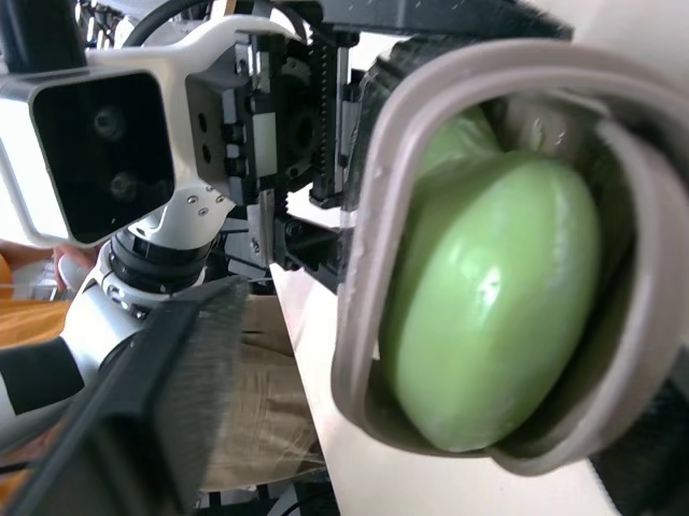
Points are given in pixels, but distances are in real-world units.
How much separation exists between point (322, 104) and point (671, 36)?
0.093 metres

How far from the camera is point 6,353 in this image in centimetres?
25.7

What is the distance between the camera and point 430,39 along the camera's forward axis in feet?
0.248

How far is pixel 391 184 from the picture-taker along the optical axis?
0.055 metres

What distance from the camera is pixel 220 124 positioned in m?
0.127

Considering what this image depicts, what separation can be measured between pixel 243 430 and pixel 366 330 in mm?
773

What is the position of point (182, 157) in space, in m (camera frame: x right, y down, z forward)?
(-0.058, -0.036, 0.146)

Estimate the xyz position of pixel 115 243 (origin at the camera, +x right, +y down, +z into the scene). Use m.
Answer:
(-0.131, -0.009, 0.236)

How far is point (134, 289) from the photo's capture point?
0.246 m

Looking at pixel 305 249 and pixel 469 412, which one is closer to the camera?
pixel 469 412

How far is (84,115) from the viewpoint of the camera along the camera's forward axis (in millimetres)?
98

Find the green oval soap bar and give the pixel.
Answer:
(490,290)

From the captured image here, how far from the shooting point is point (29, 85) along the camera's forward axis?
0.088 meters

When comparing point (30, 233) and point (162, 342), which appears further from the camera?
point (30, 233)

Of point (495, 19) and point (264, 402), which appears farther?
point (264, 402)

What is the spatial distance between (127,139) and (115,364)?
2.86 inches

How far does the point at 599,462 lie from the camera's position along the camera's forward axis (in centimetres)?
6.7

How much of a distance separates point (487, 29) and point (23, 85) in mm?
95
